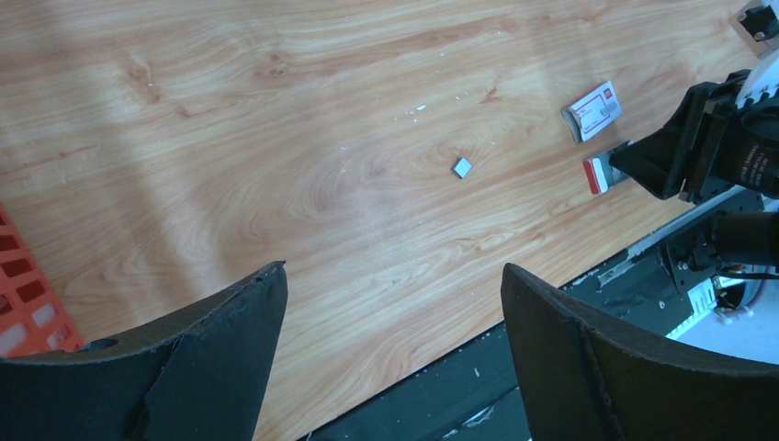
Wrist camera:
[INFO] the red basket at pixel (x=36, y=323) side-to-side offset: Left 18.4 centimetres
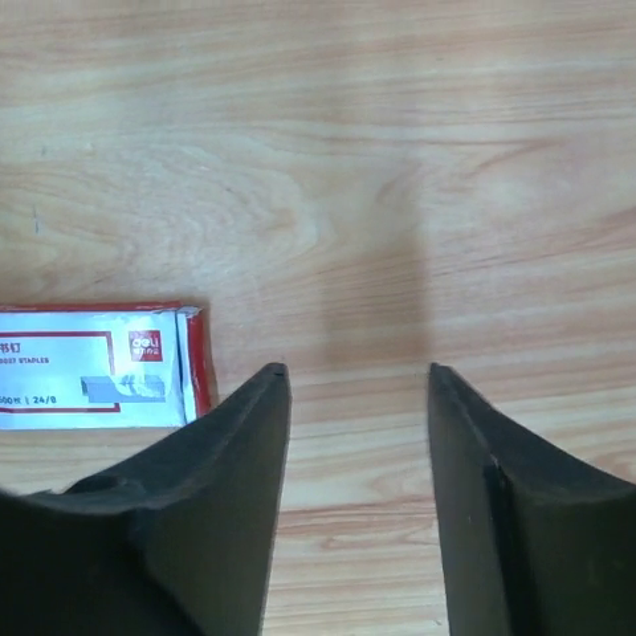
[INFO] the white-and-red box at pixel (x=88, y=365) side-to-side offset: Left 7.8 centimetres
